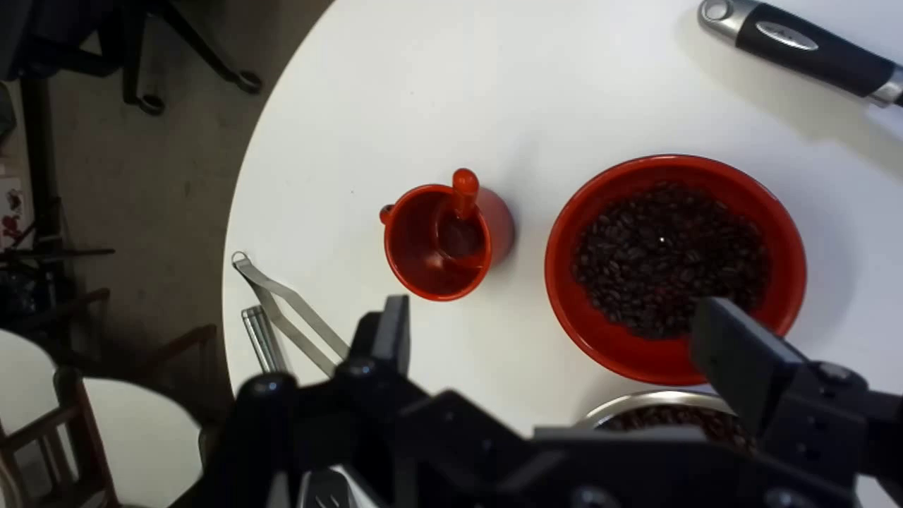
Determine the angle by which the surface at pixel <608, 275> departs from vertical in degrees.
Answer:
84°
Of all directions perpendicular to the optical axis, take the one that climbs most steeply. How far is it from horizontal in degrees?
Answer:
28°
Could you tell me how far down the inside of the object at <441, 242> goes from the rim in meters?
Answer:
0.081 meters
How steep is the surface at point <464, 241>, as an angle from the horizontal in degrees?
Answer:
12°
